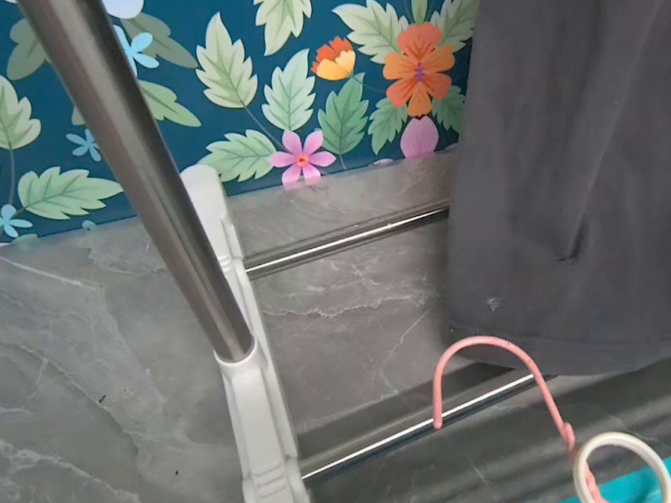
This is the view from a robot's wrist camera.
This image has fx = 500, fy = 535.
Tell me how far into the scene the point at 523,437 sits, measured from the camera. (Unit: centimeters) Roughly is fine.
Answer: Roughly 31 cm from the viewpoint.
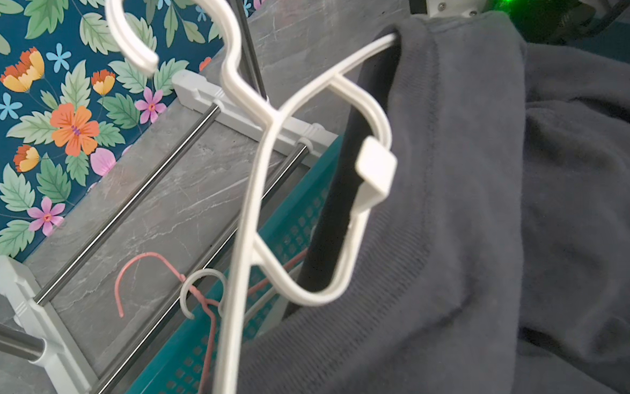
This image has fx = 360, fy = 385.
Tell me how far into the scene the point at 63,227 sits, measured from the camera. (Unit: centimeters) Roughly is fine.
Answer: Roughly 48 cm from the viewpoint.
